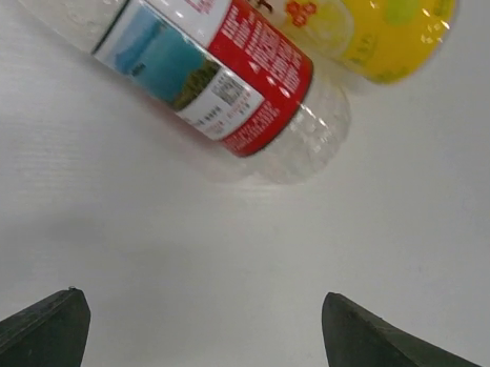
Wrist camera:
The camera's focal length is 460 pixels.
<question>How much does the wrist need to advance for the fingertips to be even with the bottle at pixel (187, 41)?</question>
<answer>10.7 centimeters</answer>
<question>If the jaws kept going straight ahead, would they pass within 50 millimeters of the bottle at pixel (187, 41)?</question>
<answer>Yes</answer>
